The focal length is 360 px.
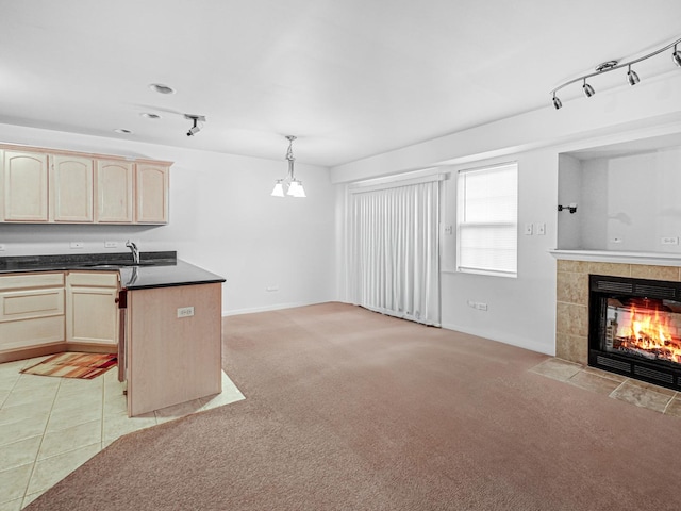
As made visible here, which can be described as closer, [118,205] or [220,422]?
[220,422]

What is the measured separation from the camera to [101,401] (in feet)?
9.32

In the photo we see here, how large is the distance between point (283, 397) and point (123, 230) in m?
3.49

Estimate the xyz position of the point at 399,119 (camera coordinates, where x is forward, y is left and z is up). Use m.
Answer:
(3.96, -0.65, 1.48)

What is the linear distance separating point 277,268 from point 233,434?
4017 mm

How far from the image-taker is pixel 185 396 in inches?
112

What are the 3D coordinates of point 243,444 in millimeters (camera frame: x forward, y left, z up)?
(2262, 608, -1180)

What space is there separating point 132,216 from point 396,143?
3.58 metres

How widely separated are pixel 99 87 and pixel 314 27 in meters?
2.14

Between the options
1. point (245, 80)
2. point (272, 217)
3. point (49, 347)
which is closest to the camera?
point (245, 80)

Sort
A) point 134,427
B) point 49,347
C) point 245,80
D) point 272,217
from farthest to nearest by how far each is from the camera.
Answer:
point 272,217
point 49,347
point 245,80
point 134,427

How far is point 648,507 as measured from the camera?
69.3 inches

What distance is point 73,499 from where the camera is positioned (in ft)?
5.87

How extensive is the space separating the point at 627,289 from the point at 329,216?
15.3 ft

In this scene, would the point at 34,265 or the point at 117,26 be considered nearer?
the point at 117,26

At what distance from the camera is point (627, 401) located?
9.36 ft

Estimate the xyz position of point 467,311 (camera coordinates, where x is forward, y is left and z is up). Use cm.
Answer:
(482, -169, -74)

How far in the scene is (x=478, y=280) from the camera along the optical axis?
4.67 meters

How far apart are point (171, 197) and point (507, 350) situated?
4861mm

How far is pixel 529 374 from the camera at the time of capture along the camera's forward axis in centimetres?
340

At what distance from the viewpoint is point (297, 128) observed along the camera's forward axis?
14.1 ft

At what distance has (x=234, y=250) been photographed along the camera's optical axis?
19.0 feet

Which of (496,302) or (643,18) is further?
(496,302)
